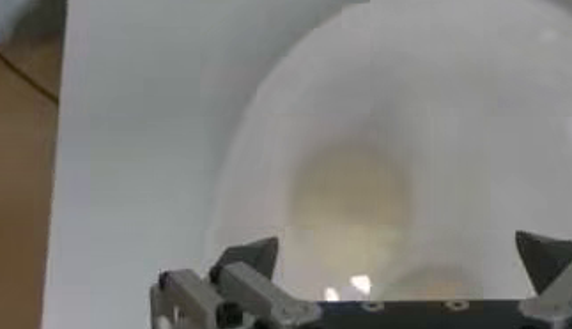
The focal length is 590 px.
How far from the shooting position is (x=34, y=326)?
4.004 ft

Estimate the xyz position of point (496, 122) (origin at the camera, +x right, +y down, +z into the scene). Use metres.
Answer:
(0.144, -0.028, 0.381)

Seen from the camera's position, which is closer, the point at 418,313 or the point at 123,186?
the point at 418,313

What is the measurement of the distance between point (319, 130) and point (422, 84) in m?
0.07

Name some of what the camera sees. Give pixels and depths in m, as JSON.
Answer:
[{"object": "baozi", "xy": [351, 193], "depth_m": 0.381}, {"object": "plate", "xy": [512, 94], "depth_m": 0.377}]

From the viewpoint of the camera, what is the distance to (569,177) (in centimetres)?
38.8

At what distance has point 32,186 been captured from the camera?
46.67 inches

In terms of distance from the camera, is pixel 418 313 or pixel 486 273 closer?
pixel 418 313

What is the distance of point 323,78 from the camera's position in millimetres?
362

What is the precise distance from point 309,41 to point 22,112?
0.96 metres

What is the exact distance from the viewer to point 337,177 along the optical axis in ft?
1.24

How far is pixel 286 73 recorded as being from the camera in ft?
1.16

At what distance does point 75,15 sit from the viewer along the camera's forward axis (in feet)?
1.21

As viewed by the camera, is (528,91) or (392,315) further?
(528,91)

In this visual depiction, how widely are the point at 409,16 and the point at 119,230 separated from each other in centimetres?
22.4

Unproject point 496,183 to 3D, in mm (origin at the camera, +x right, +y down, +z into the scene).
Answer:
(145, 13, 388)

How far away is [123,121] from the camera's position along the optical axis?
0.38m

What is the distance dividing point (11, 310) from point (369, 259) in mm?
1022
